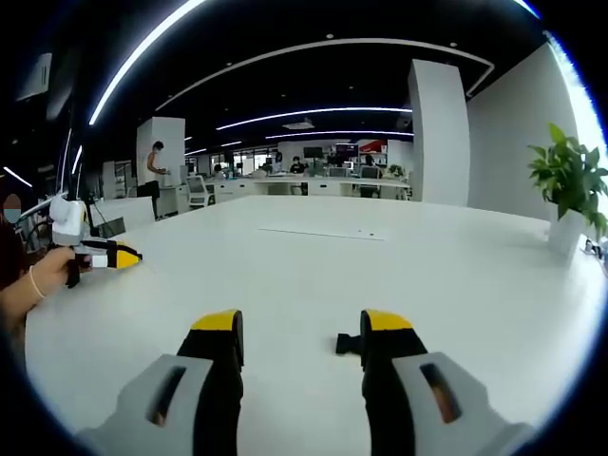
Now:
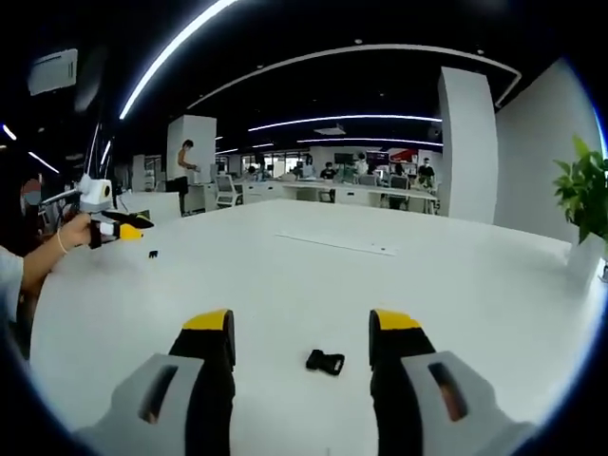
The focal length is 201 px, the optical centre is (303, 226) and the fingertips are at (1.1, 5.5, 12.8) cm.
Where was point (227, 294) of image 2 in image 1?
[221, 292]
